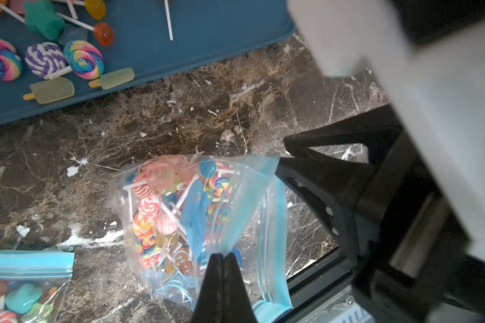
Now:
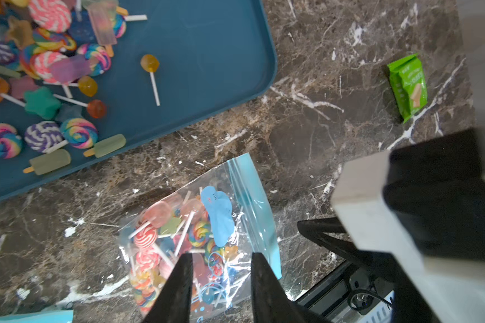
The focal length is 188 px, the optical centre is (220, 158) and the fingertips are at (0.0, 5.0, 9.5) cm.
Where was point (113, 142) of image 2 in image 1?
[121, 74]
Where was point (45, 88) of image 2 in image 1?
[46, 0]
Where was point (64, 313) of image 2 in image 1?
[65, 255]
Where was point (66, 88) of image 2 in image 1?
[71, 6]
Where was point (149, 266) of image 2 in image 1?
[153, 216]
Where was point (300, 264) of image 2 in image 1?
[310, 233]
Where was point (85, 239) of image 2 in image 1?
[88, 180]
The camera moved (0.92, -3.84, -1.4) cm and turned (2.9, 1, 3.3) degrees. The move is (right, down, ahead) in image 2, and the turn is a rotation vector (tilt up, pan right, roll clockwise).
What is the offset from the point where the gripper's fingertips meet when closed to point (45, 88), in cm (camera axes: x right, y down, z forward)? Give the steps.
Match in image 1: (46, 0)
Lens distortion: small
With the camera's turn undone = (46, 0) rotated by (-2.9, -1, -3.3) degrees = (38, 23)
Disparity in y = 23 - 88 = -65 px
Pixels from centre = 23 - 158 = -135 px
Depth = (focal length * move down - pixels from centre * move ahead) / disparity = (188 * (-3.84) - (-135) * (-1.4)) / (-65) = (-721.92 - 189) / (-65) = -910.92 / (-65) = 14.0 cm
Right of the camera ~ -13.2 cm
Down from the camera ~ -4.9 cm
Offset = (right, down, depth) - fingertips = (-13.2, -4.9, 14.0) - (0.0, 5.0, 9.5) = (-13.2, -9.9, 4.5) cm
Between the fingers? no
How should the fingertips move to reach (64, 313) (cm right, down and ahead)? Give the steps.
Match in image 1: (65, 255)
Lens distortion: small, but non-square pixels can throw off triangulation
Depth ~ 17.3 cm
Right of the camera ~ -14.5 cm
Down from the camera ~ 13.6 cm
Offset = (right, down, depth) - fingertips = (-14.5, 13.6, 17.3) - (0.0, 5.0, 9.5) = (-14.5, 8.6, 7.8) cm
Between the fingers? no
